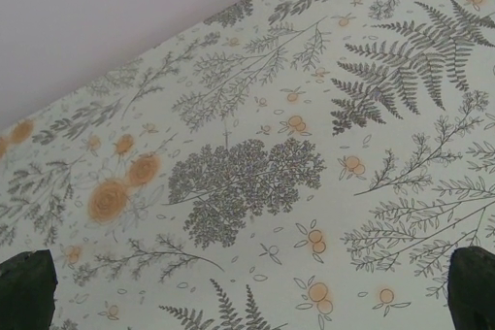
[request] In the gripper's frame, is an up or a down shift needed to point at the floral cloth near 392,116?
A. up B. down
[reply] B.
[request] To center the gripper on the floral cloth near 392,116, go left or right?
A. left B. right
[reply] B.
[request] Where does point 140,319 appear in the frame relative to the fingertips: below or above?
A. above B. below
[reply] B.
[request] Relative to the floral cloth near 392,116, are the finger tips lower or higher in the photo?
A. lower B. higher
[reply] A.
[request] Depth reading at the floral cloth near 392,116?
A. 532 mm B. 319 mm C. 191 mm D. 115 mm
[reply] B.
